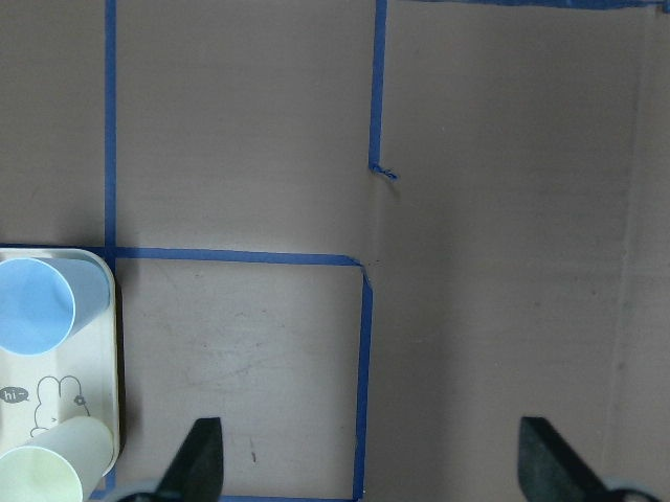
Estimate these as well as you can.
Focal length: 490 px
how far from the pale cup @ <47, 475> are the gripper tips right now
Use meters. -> 0.426 metres
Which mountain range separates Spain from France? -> The Pyrenees
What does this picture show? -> A brownish-grey surface marked with strips of tape, with a printed tray holding drinking vessels at the left and dark gripper fingers at the bottom edge.
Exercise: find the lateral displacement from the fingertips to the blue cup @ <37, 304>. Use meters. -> left: 0.281 metres
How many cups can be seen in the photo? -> There are two cups.
